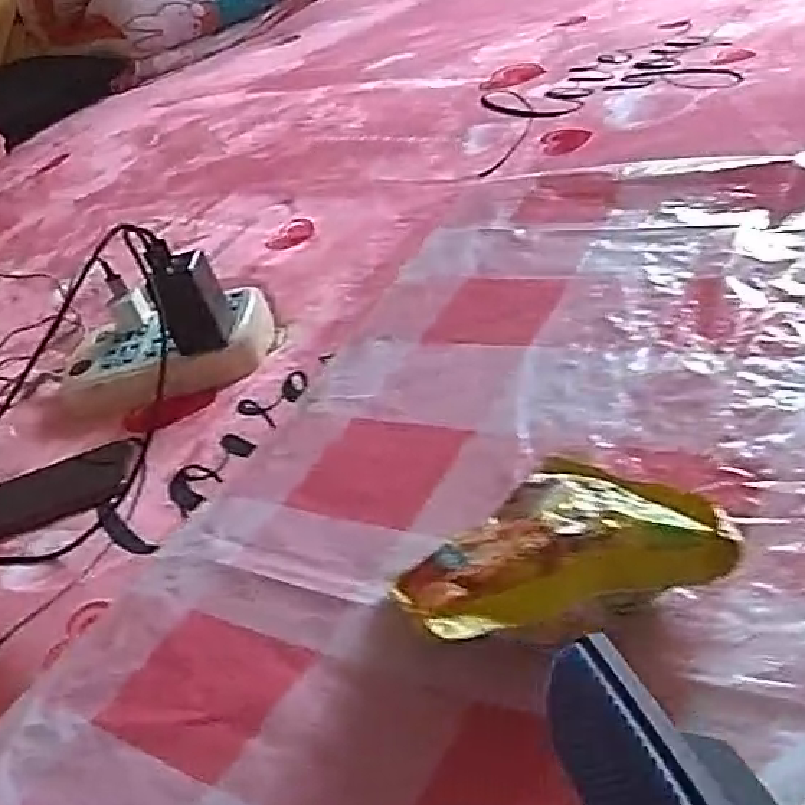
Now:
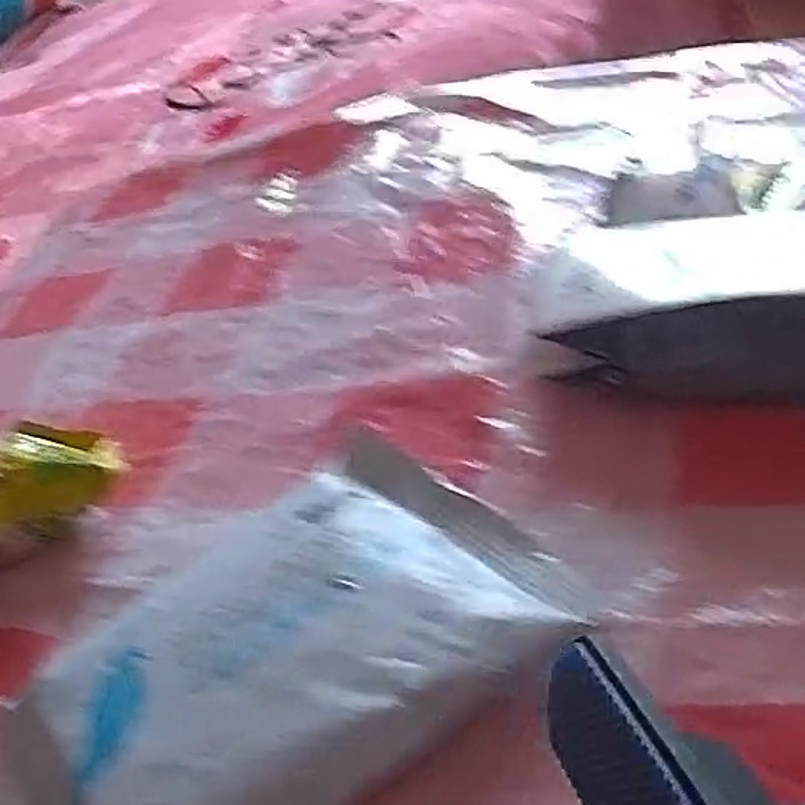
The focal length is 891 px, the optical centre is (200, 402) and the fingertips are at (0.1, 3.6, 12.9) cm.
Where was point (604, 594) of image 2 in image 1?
out of view
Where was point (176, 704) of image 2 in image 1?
out of view
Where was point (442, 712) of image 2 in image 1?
out of view
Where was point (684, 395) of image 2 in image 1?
out of view
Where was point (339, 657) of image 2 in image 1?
out of view
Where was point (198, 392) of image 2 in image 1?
[748, 453]
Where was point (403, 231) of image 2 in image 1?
out of view
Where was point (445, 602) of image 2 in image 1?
out of view
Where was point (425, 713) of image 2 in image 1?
out of view
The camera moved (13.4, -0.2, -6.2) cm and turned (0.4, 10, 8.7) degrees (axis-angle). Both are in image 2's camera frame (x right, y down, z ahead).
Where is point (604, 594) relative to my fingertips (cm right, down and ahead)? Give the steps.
In image 1: out of view, so can't triangulate
Estimated depth ≈ 19.1 cm
Right of the camera ≈ 9.5 cm
Down from the camera ≈ 4.5 cm
Offset = (right, down, depth) - fingertips = (9.5, 4.5, 19.1) - (0.1, 3.6, 12.9) = (9.4, 0.9, 6.2) cm
Would the fingertips close on that exact spot? no
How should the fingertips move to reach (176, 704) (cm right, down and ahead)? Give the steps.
In image 1: out of view, so can't triangulate
Estimated depth ≈ 19.2 cm
Right of the camera ≈ -0.5 cm
Down from the camera ≈ 6.8 cm
Offset = (right, down, depth) - fingertips = (-0.5, 6.8, 19.2) - (0.1, 3.6, 12.9) = (-0.6, 3.2, 6.3) cm
Would the fingertips close on that exact spot? no
